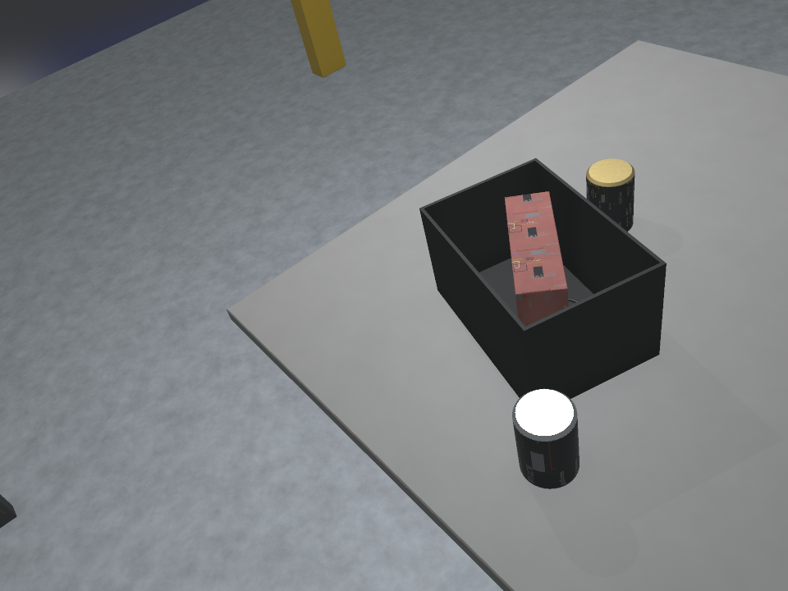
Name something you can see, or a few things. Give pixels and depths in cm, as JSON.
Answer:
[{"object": "can", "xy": [612, 190], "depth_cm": 109.4}]

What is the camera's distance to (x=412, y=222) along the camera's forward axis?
1303mm

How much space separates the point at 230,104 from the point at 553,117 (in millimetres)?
2670

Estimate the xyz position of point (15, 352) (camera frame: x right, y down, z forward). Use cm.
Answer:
(-140.4, 21.2, 260.2)

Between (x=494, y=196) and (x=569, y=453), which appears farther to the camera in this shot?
(x=494, y=196)

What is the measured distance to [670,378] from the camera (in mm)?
940

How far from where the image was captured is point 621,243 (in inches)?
36.57

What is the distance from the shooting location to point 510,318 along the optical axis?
2.805 ft

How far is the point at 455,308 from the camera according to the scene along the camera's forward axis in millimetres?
1096

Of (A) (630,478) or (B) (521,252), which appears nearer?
(A) (630,478)

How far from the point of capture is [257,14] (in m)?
4.667

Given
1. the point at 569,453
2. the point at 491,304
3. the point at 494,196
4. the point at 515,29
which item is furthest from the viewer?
the point at 515,29

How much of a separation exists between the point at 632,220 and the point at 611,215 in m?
0.052

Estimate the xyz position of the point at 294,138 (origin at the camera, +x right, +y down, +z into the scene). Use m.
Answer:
(-0.475, -0.749, 3.343)

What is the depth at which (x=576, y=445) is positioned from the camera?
0.824 m

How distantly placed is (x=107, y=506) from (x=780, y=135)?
1.911 meters

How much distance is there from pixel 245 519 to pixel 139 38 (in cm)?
399.0

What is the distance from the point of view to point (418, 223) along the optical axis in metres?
1.298
